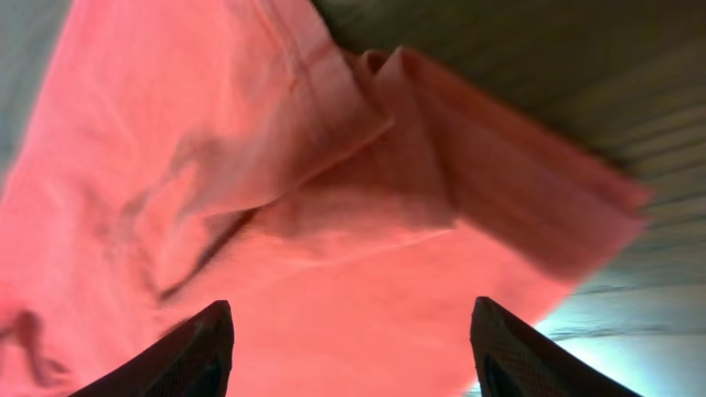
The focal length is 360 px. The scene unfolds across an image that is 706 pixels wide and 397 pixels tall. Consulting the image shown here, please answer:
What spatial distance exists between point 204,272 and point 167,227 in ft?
0.123

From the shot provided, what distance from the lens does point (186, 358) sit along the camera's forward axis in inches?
2.72

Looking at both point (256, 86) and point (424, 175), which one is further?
point (256, 86)

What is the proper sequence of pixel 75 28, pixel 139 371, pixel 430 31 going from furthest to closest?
pixel 75 28
pixel 430 31
pixel 139 371

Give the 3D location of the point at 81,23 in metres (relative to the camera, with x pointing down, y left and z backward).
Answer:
(-0.099, 0.153, -0.202)

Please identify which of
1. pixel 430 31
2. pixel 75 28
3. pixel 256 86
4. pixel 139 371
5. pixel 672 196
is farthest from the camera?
pixel 75 28

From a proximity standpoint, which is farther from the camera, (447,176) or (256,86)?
(256,86)

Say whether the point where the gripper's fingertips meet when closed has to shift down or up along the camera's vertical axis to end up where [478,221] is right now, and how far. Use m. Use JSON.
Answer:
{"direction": "up", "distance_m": 0.026}

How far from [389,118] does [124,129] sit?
159mm

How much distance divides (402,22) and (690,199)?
102 millimetres

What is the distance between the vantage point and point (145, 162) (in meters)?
0.196

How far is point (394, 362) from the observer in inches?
5.86

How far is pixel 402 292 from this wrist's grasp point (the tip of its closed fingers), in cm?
5.2

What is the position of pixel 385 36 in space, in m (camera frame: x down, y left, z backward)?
(-0.058, -0.013, -0.129)

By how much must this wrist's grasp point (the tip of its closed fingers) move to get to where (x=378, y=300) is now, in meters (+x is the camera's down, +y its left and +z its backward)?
(0.008, -0.012, -0.053)

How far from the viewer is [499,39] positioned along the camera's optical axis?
113mm

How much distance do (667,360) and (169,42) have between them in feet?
0.767

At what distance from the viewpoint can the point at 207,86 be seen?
168 millimetres

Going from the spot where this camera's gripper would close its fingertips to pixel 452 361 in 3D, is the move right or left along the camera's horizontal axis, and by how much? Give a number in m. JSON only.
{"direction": "right", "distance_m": 0.040}

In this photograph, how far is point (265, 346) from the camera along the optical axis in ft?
0.588

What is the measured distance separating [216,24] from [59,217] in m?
0.188

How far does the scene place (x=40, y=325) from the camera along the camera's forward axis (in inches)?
11.16

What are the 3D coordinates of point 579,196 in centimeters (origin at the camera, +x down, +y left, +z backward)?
(0.0, -7.2, -11.1)

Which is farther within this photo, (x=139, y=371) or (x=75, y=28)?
(x=75, y=28)

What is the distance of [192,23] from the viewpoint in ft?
0.546

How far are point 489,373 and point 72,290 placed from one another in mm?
287

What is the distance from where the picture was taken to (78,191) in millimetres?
228
